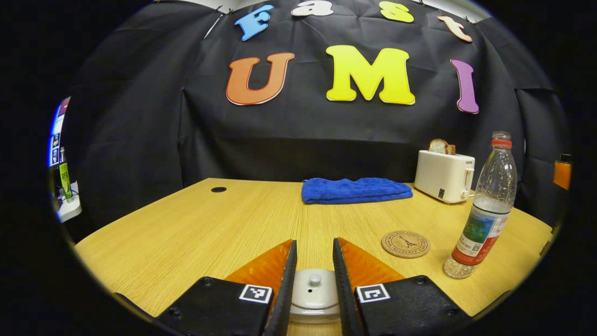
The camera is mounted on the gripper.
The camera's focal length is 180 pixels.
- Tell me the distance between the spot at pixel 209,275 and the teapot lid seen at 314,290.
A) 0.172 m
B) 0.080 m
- A
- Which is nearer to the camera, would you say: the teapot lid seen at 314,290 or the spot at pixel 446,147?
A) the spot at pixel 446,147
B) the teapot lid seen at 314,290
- B
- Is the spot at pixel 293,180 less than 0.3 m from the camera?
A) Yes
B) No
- B
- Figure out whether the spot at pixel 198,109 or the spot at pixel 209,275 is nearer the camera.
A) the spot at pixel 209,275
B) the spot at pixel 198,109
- A
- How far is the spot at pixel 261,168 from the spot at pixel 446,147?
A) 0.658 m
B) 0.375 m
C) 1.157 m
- A
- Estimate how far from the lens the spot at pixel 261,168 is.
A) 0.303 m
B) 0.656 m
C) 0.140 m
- B
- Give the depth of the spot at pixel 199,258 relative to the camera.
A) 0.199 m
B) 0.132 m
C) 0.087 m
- A
